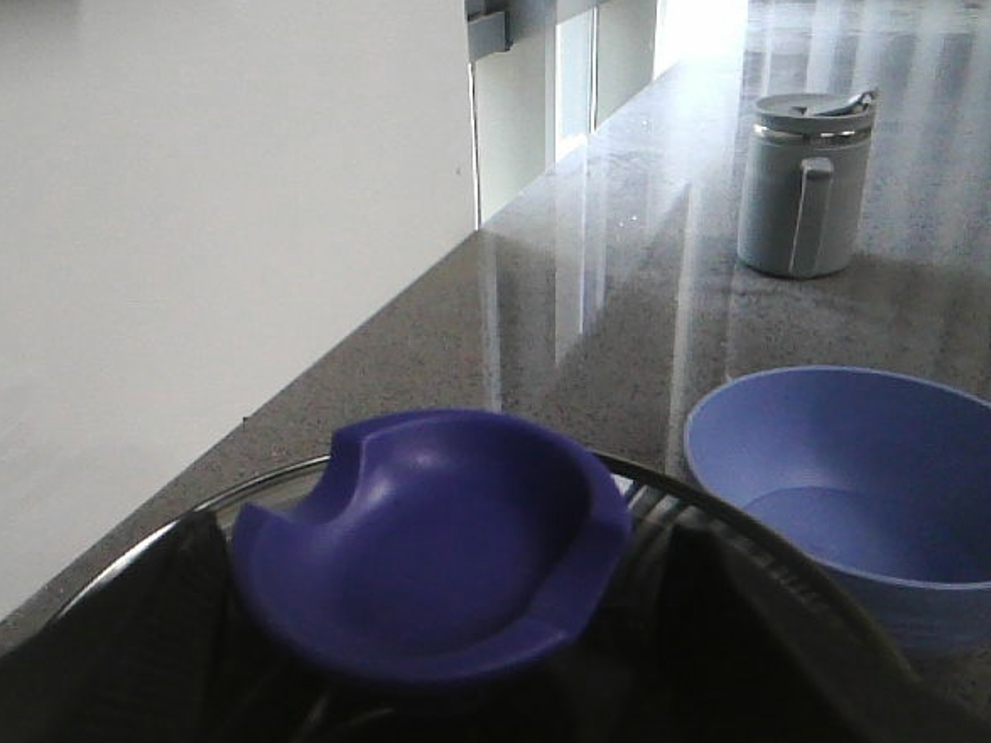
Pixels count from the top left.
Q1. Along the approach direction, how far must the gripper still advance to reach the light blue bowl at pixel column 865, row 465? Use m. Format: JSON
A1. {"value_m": 0.259}

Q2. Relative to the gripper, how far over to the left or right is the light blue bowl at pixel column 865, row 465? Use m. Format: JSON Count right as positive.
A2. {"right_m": 0.203}

